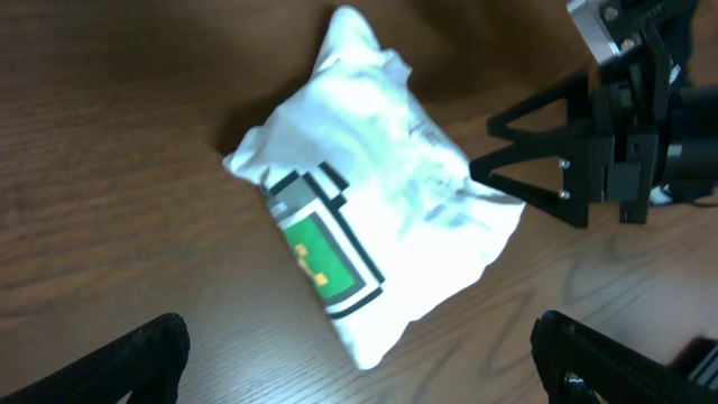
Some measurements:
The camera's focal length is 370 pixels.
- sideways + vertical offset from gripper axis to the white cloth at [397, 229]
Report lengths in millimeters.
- 29 mm to the right; 70 mm down
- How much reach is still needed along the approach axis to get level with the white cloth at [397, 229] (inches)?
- 6.8 in
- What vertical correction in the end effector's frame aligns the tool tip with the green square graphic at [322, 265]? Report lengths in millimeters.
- 81 mm down
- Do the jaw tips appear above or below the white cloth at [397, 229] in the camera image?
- below
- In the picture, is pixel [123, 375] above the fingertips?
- no
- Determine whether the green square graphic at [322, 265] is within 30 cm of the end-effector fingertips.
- yes
